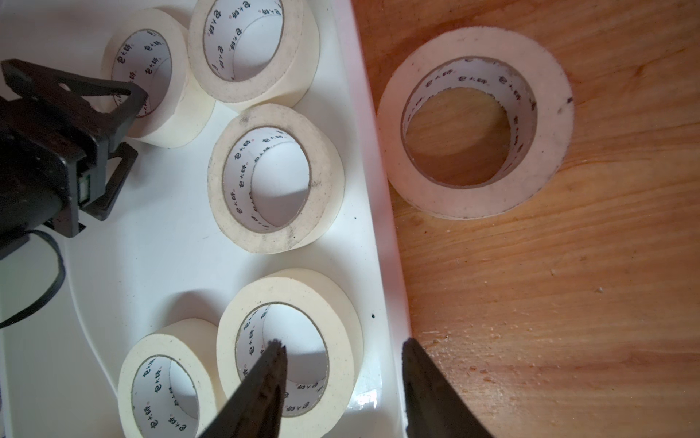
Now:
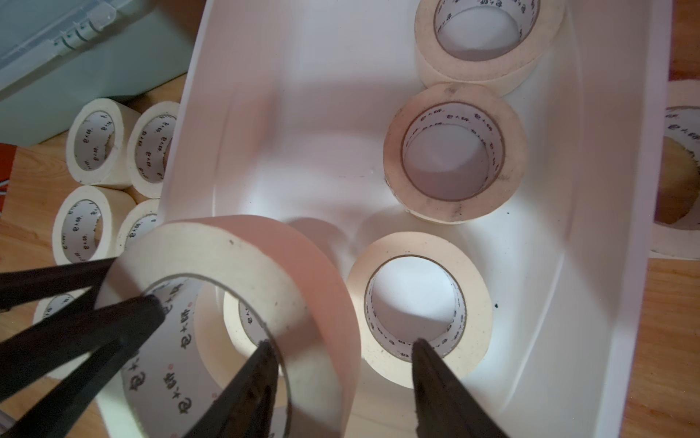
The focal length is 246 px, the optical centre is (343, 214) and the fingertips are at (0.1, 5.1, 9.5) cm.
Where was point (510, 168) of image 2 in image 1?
[318, 171]
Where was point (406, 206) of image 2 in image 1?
[248, 251]
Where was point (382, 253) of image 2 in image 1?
[239, 312]
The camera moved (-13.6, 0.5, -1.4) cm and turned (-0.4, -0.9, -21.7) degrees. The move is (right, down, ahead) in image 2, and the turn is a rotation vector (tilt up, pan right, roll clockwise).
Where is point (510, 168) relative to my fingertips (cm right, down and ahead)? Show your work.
Same point in image 1: (318, 171)
Lens distortion: small
Corrected for the turn = (318, 171) rotated by (0.4, 0.9, 21.7) degrees = (340, 164)
Parallax in x = 340 - 510 = -170 px
Pixels from centre = 340 - 343 = -3 px
Depth = (focal length * move right - pixels from centre * move ahead) / parallax = (246 * (-13.6) - (-3) * (-1.4)) / (-170) = (-3345.6 - 4.2) / (-170) = -3349.8 / (-170) = 19.7 cm
Right of the camera ≈ 13.4 cm
Down from the camera ≈ -3.5 cm
From the fingertips = (right, down, depth) - fingertips = (13.4, -3.5, 19.7) - (0.1, 5.1, 9.5) = (13.3, -8.6, 10.2) cm
Would the fingertips close on that exact spot? no
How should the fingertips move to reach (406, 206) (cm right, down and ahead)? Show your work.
Same point in image 1: (248, 251)
Lens distortion: small
Corrected for the turn = (248, 251) rotated by (0.4, 0.9, 21.7) degrees = (246, 212)
Parallax in x = 246 - 406 = -160 px
Pixels from centre = 246 - 343 = -97 px
Depth = (focal length * move right - pixels from centre * move ahead) / parallax = (246 * (-13.6) - (-97) * (-1.4)) / (-160) = (-3345.6 - 135.8) / (-160) = -3481.4 / (-160) = 21.8 cm
Right of the camera = (x - centre x) * depth / focal length = (406 - 343) * 21.8 / 246 = 5.6 cm
Down from the camera = (y - centre y) * depth / focal length = (206 - 214) * 21.8 / 246 = -0.7 cm
From the fingertips = (right, down, depth) - fingertips = (5.6, -0.7, 21.8) - (0.1, 5.1, 9.5) = (5.5, -5.8, 12.3) cm
Would the fingertips close on that exact spot? no
